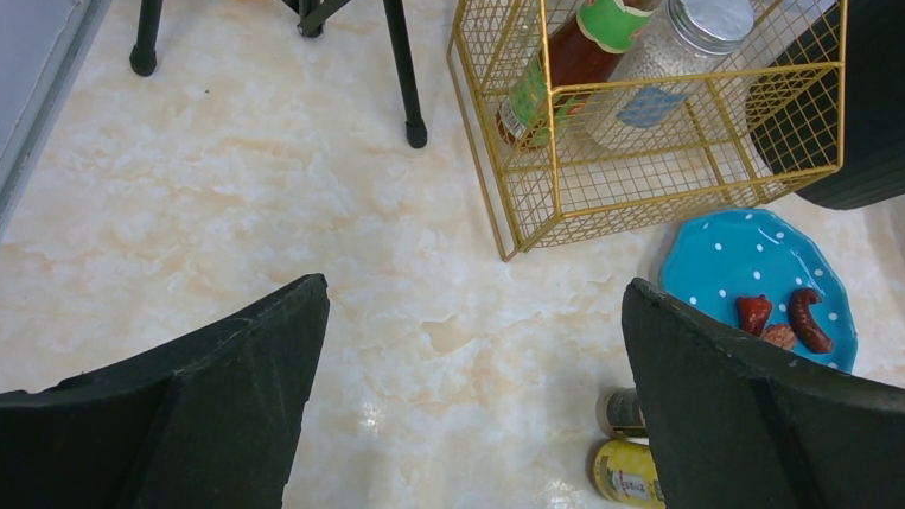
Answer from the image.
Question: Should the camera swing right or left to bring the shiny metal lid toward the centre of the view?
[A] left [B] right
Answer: B

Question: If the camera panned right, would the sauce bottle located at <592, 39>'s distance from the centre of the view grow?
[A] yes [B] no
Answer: B

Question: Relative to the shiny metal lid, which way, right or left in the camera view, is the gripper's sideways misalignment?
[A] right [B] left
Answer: B

